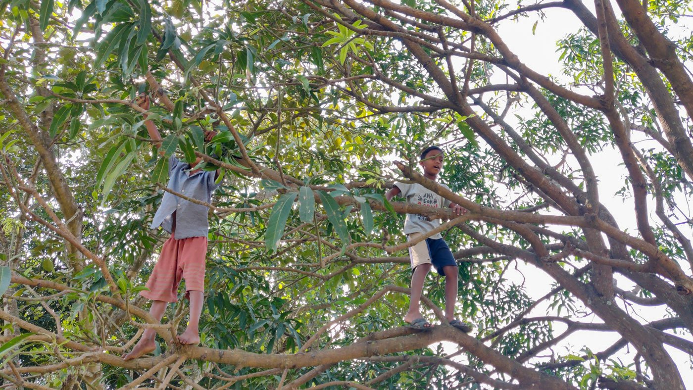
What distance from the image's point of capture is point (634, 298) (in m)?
4.82

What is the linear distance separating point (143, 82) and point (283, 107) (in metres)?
1.11

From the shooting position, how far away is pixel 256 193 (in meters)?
3.76

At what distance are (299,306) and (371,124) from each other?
1751 millimetres

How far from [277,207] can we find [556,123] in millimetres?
3010

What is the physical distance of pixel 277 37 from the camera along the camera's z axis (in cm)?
332

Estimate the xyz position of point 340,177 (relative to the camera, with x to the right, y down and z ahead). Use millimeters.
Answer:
(-49, -139, 4258)

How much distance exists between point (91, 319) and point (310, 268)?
7.61 ft

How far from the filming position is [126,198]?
5035 mm

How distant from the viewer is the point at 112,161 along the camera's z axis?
6.58 feet

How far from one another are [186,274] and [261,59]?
1.42 m

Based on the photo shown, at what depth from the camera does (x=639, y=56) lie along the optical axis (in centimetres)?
417

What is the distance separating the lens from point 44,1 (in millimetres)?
2531

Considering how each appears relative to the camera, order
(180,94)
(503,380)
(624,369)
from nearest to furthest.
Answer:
(180,94) < (624,369) < (503,380)

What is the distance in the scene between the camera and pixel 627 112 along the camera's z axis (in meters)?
5.37

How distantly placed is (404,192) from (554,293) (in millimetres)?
1794

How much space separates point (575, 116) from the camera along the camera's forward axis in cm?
510

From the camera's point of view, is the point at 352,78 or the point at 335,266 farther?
the point at 335,266

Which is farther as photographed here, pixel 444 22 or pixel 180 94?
pixel 444 22

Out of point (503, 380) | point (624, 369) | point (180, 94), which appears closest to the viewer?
point (180, 94)

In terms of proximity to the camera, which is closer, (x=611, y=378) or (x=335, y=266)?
(x=611, y=378)

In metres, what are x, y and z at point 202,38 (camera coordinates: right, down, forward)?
(-0.84, -0.91, 3.15)

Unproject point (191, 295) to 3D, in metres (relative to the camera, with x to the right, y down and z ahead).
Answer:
(-0.81, 0.53, 2.83)
